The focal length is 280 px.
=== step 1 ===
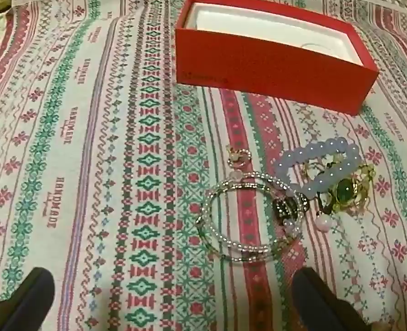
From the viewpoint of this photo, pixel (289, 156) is twenty-one centimetres away.
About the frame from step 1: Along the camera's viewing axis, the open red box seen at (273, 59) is twenty-two centimetres out.
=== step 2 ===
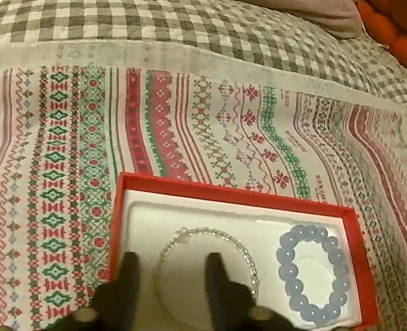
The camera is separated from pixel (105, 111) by twenty-four centimetres.
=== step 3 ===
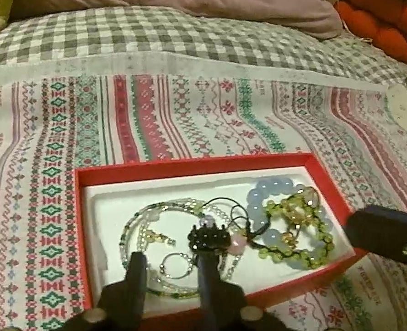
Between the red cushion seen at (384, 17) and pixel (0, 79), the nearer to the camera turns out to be pixel (0, 79).
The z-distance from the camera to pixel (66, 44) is thirty centimetres.
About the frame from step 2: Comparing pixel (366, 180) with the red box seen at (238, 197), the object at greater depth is pixel (366, 180).
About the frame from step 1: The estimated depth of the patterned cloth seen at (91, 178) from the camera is nineteen centimetres.
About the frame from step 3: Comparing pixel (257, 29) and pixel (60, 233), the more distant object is pixel (257, 29).
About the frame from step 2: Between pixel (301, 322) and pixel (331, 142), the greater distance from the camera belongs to pixel (331, 142).
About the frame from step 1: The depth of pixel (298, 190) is twenty centimetres.
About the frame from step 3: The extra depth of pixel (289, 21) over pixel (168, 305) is forty-eight centimetres.
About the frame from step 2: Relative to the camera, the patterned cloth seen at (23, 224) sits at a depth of fifteen centimetres.
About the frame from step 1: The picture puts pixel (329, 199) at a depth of nineteen centimetres.
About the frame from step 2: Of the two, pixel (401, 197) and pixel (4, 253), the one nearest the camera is pixel (4, 253).
